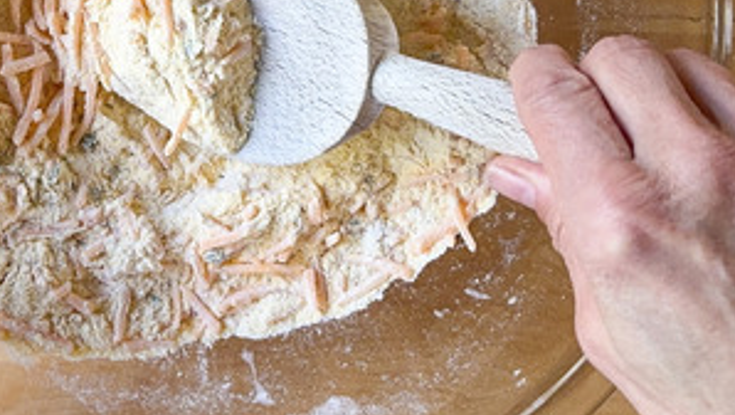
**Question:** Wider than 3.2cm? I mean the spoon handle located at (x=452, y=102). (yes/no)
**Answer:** no

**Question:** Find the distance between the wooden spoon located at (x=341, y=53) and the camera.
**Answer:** 39.3cm

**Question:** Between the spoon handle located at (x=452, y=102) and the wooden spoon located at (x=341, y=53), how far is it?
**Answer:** 3.2cm

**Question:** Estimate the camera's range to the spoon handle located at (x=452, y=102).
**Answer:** 38.1cm

